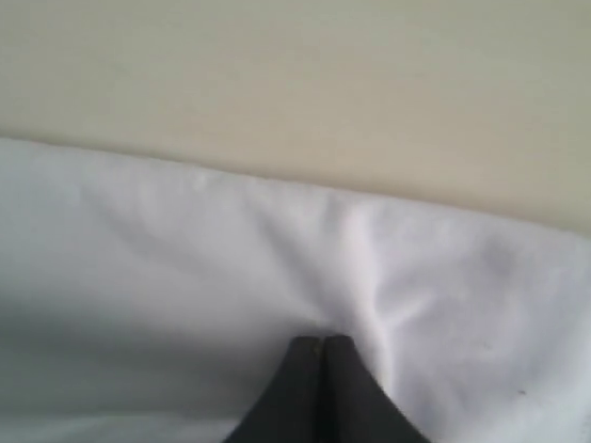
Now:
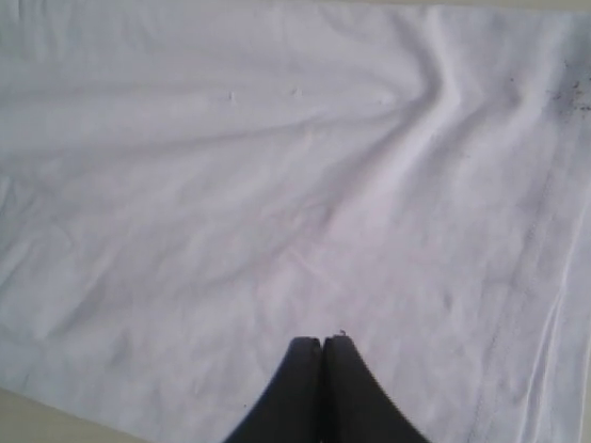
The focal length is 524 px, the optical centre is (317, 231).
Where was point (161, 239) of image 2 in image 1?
out of view
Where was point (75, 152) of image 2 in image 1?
out of view
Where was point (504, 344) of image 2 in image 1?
out of view
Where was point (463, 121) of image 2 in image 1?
hidden
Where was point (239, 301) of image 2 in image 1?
out of view
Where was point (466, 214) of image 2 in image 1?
out of view
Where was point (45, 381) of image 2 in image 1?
out of view
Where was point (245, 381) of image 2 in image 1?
out of view
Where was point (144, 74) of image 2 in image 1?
out of view
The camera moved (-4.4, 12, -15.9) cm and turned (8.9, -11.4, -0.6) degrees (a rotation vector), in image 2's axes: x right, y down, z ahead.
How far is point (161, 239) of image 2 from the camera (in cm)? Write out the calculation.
Same point in image 1: out of view, so can't triangulate
Depth ≈ 28.9 cm
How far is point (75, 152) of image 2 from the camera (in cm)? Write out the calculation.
Same point in image 1: out of view, so can't triangulate
Depth ≈ 30.4 cm
